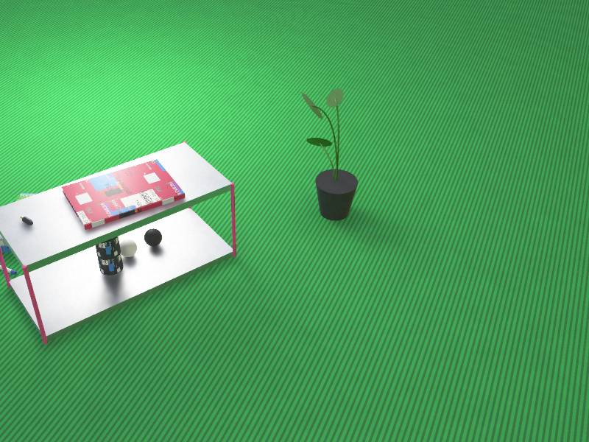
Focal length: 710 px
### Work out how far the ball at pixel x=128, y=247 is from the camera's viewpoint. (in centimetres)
166 cm

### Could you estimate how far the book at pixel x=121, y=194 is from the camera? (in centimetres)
153 cm

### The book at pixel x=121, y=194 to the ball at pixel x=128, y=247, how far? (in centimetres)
18 cm

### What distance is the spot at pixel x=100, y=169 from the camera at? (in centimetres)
200 cm

